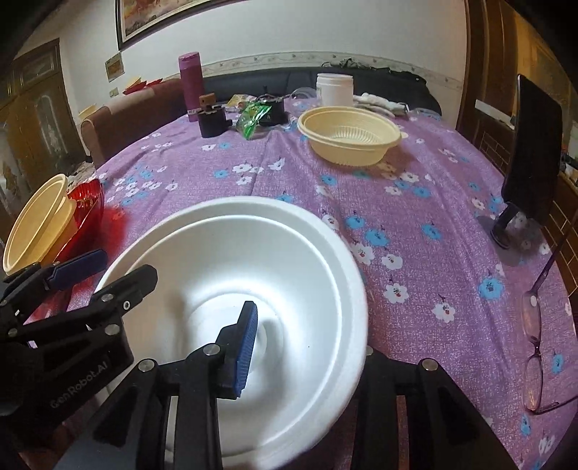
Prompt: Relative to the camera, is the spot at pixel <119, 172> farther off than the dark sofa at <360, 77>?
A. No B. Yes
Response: A.

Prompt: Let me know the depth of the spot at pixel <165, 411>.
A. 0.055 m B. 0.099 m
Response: A.

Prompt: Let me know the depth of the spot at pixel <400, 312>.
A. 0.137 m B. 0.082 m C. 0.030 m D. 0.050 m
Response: A.

